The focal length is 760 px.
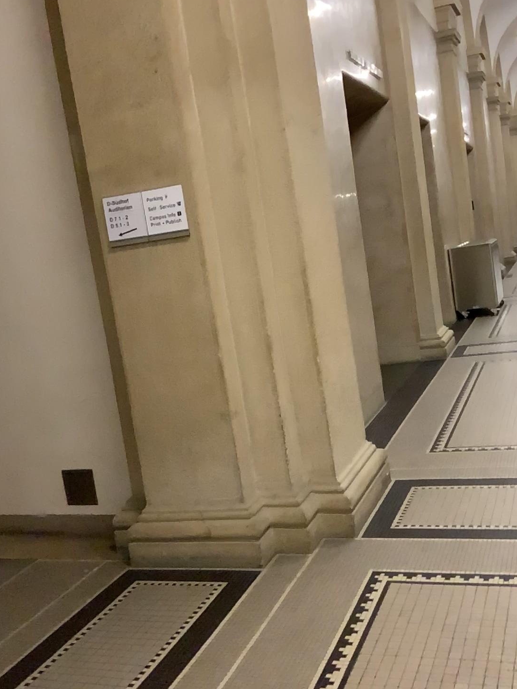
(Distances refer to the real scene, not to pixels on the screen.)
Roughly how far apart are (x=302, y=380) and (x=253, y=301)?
482 millimetres

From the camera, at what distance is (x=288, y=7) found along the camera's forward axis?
3.86 m

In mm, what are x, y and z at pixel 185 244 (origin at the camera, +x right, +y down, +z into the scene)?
(-338, -459, 3499)

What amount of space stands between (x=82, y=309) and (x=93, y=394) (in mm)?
473

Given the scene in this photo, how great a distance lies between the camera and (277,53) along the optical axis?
371 cm

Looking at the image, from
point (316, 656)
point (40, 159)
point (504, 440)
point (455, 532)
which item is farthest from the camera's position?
point (504, 440)

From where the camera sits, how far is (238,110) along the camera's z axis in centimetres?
356

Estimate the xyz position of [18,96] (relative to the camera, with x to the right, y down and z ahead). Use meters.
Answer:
(-1.27, -1.32, 4.04)

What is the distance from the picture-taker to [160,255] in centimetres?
354

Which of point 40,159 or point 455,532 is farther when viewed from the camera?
point 40,159

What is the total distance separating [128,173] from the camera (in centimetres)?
352

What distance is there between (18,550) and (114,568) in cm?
77

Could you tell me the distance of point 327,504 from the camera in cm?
374

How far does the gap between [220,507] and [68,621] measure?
0.84 metres

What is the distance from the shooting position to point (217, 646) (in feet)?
9.48

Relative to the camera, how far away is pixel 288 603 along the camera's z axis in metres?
3.12

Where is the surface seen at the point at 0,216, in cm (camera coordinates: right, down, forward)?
(-143, -71, 422)

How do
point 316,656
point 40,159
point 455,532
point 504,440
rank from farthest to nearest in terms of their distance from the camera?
point 504,440 → point 40,159 → point 455,532 → point 316,656

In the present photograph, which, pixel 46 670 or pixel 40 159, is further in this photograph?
pixel 40 159

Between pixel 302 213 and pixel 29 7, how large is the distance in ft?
5.89

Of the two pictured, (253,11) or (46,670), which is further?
(253,11)

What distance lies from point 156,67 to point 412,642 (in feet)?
8.65

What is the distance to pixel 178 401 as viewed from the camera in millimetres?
3652
